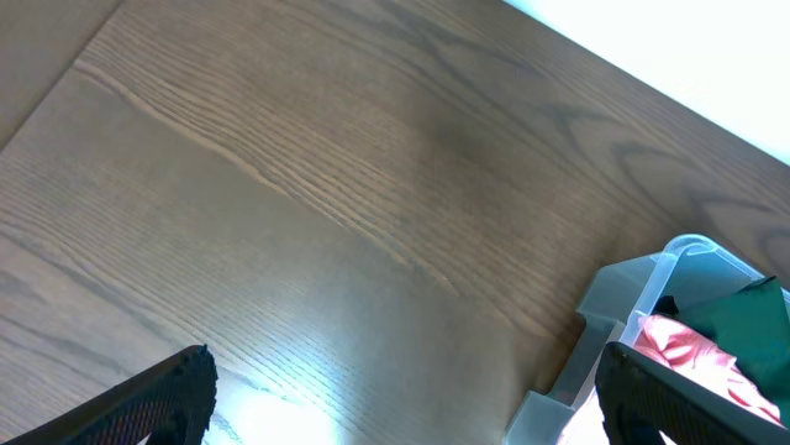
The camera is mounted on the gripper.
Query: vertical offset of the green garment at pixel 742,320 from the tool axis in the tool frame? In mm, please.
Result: 144 millimeters down
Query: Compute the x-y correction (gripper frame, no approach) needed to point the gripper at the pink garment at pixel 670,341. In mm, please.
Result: 235 millimeters right, 167 millimeters down
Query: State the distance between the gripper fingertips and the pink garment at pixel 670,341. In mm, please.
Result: 344 millimeters
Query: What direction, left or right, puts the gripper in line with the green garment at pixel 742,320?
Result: Right
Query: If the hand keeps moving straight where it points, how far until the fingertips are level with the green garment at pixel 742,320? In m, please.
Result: 0.188 meters
